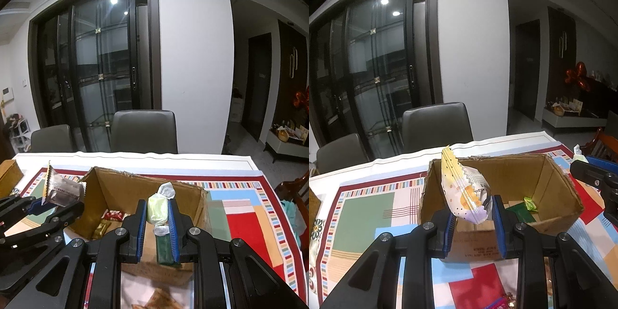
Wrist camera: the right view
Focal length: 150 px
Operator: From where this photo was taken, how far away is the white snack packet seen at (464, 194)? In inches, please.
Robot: I'd estimate 3.3 inches.
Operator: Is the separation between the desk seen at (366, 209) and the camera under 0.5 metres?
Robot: Yes.
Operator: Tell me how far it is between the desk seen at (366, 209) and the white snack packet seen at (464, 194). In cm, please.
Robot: About 42.5 centimetres apart.
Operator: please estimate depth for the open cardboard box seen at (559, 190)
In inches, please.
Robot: Looks like 8.6 inches.
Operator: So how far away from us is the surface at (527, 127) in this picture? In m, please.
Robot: Maybe 2.371 metres.
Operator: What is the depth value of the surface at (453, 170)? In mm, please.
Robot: About 89 millimetres.
